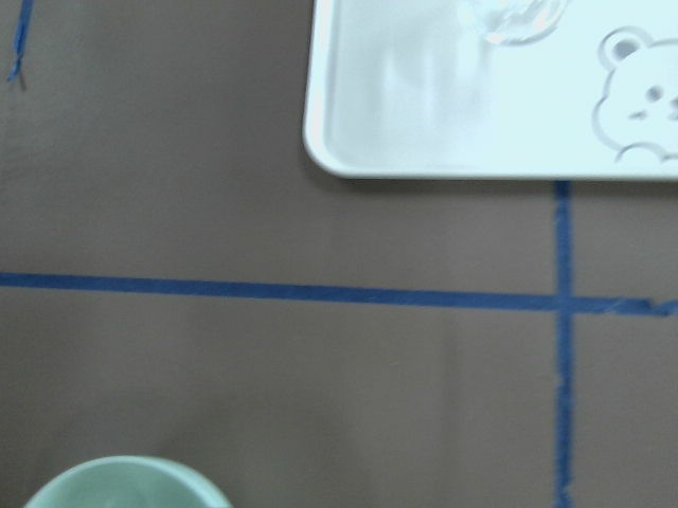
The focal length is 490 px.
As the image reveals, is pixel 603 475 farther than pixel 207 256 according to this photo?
No

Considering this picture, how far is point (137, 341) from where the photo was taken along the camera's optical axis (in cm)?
32.0

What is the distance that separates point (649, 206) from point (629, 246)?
27 mm

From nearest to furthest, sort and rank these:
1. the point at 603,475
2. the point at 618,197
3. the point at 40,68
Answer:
1. the point at 603,475
2. the point at 618,197
3. the point at 40,68

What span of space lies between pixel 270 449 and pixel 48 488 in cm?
11.8

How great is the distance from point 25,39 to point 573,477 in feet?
1.593

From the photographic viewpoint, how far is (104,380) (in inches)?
12.50

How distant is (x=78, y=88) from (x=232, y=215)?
16.0cm

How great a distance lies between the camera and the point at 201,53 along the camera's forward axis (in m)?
0.355

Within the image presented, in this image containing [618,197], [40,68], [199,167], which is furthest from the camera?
[40,68]

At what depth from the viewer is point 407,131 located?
12.60 inches

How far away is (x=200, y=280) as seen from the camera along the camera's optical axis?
32.2 cm

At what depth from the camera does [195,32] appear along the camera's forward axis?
14.14 inches

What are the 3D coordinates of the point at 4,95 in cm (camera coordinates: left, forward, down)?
(25.5, 37.1, -11.9)

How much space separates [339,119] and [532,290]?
164 millimetres

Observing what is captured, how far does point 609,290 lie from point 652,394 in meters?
0.061

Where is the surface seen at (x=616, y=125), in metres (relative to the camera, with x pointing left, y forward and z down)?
(-0.171, 0.303, -0.079)

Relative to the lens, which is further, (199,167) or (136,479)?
(199,167)

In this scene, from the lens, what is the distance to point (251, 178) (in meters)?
0.331

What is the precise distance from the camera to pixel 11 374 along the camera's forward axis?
327 millimetres

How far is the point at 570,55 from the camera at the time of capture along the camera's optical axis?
31.6 cm

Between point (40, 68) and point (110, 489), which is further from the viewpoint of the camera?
point (40, 68)

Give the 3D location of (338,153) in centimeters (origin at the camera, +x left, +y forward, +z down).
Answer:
(0.1, 32.0, -6.4)
